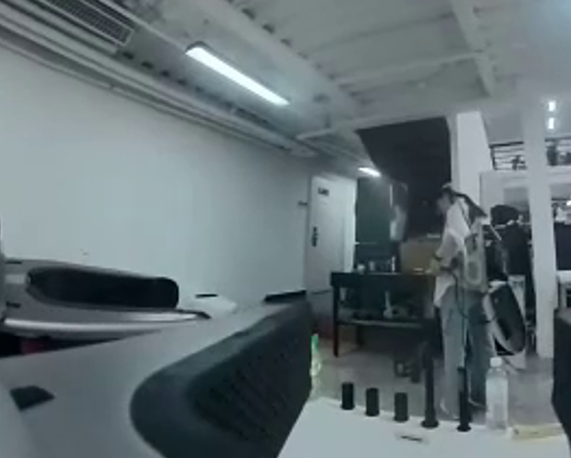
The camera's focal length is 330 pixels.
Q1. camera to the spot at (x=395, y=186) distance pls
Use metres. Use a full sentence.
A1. The camera's distance to the spot at (x=395, y=186) comes out to 3.88m.

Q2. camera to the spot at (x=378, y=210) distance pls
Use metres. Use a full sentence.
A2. The camera's distance to the spot at (x=378, y=210) comes out to 3.87m.

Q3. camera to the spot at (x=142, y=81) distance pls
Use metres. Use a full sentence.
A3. The camera's distance to the spot at (x=142, y=81) comes out to 3.06m.

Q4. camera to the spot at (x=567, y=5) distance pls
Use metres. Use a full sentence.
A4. The camera's distance to the spot at (x=567, y=5) comes out to 1.39m.

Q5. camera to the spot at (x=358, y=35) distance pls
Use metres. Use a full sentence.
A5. The camera's distance to the spot at (x=358, y=35) comes out to 2.46m.

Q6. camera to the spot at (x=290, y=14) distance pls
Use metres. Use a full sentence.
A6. The camera's distance to the spot at (x=290, y=14) comes out to 2.34m.

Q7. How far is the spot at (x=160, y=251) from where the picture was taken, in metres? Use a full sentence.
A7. The z-distance from the camera to the spot at (x=160, y=251) is 3.88m.

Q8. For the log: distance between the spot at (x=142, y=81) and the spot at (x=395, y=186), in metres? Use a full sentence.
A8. The spot at (x=395, y=186) lies at a distance from the spot at (x=142, y=81) of about 2.94m.

